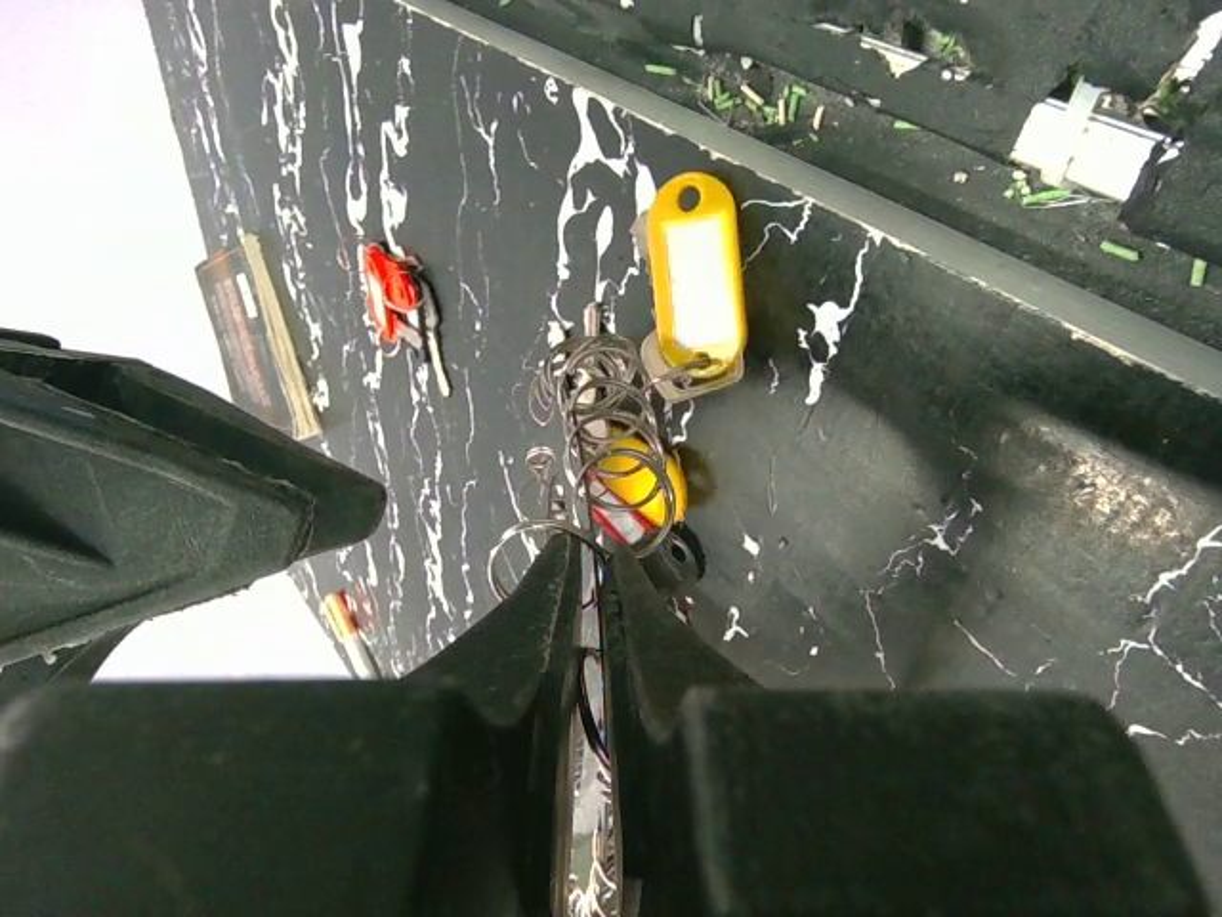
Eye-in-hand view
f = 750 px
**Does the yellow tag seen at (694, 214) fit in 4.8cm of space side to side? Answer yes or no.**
Yes

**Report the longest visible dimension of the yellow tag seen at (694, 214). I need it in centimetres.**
4.7cm

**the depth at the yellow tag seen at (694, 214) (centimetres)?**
17.3cm

